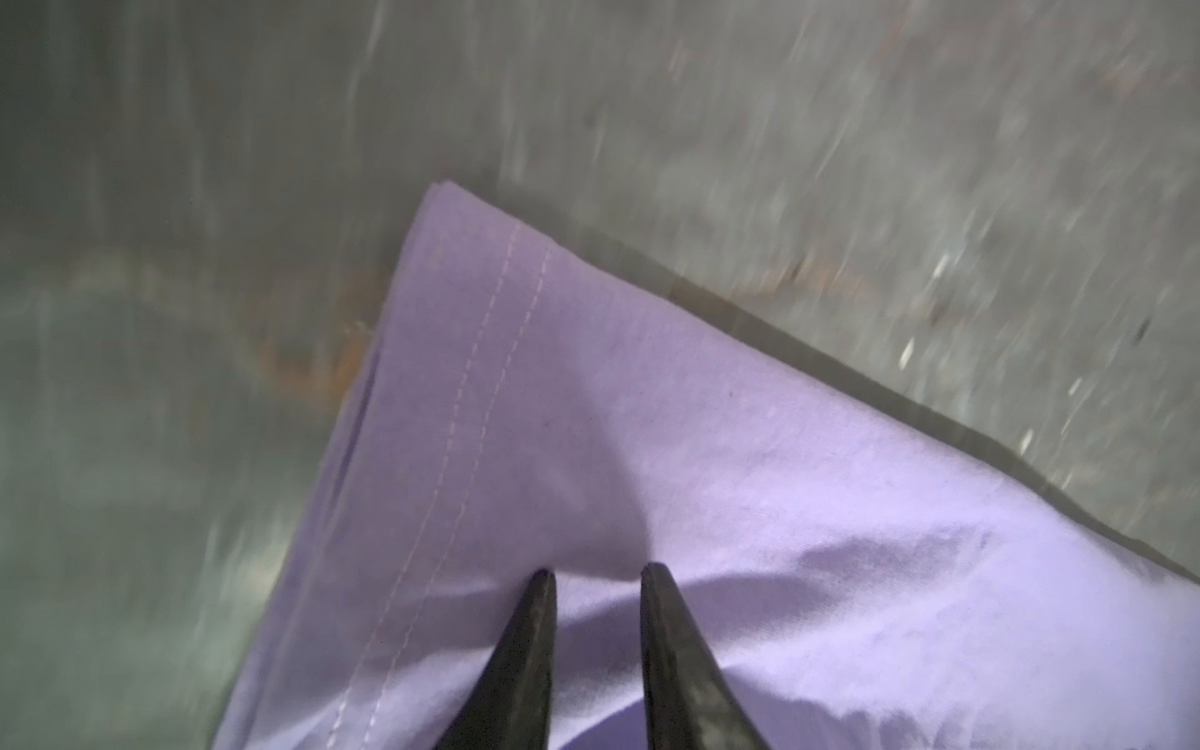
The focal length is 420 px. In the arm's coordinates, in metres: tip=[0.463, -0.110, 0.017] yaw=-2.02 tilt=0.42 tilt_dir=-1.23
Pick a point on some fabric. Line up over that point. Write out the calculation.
Fabric: at (564, 430)
Spot straight below the gripper: (590, 589)
Offset right in the picture: about -0.005 m
Offset up in the picture: about 0.036 m
Picture right, in the arm's axes = (cos(yaw), sin(yaw)) = (cos(-2.02), sin(-2.02)) = (-0.434, -0.901)
Picture up, in the arm's axes = (-sin(yaw), cos(yaw)) = (0.901, -0.434)
Move = offset right * picture right + offset up * picture up = -0.005 * (-0.434, -0.901) + 0.036 * (0.901, -0.434) = (0.035, -0.011) m
New position = tip + move = (0.463, -0.110) + (0.035, -0.011) = (0.498, -0.121) m
Length of the move = sqrt(0.035^2 + (-0.011)^2) = 0.037 m
Lined up already (within 0.02 m)? 0.037 >= 0.02, so no
